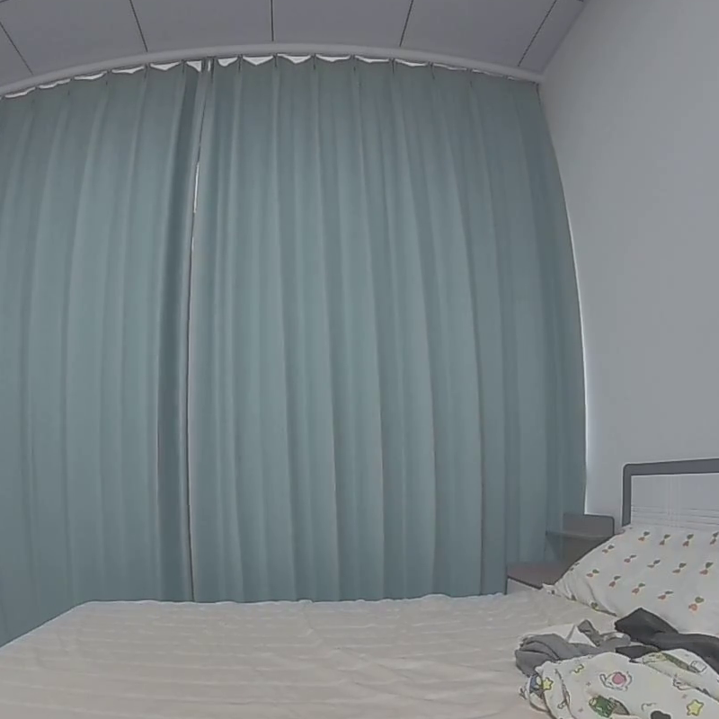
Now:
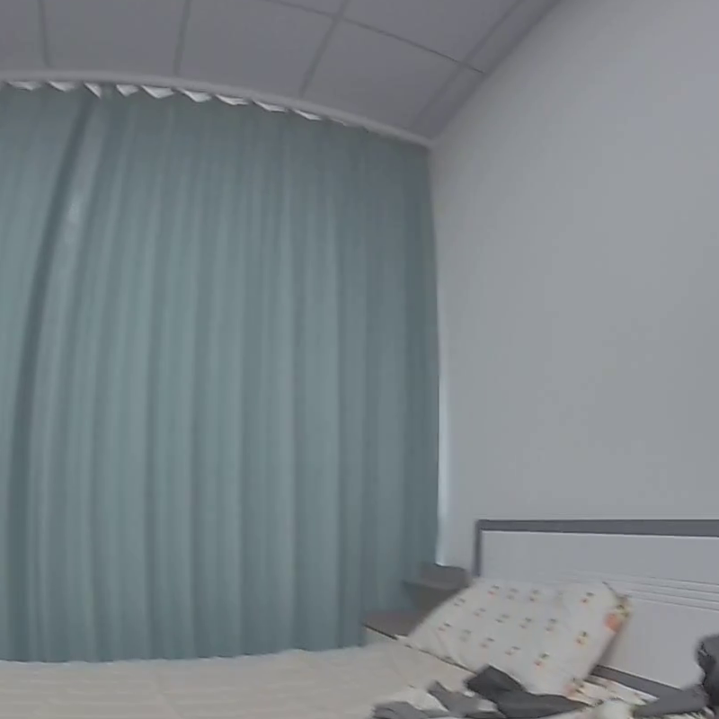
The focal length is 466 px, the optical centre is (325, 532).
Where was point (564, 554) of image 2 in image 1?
out of view
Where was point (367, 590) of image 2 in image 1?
[511, 539]
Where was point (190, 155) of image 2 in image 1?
[301, 118]
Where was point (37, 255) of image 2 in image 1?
[167, 228]
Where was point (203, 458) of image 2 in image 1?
[344, 408]
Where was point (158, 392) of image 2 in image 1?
[296, 346]
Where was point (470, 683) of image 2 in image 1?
[620, 625]
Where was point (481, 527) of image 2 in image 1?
[629, 471]
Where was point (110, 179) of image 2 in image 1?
[227, 149]
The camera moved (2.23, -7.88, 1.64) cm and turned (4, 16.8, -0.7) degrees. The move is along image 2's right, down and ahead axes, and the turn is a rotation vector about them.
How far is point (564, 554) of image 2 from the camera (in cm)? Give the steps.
In image 1: out of view, so can't triangulate
Estimated depth ≈ 137.7 cm
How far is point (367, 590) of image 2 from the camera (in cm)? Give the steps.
In image 1: (511, 539)
Lens distortion: too large to triangulate
Estimated depth ≈ 205.7 cm
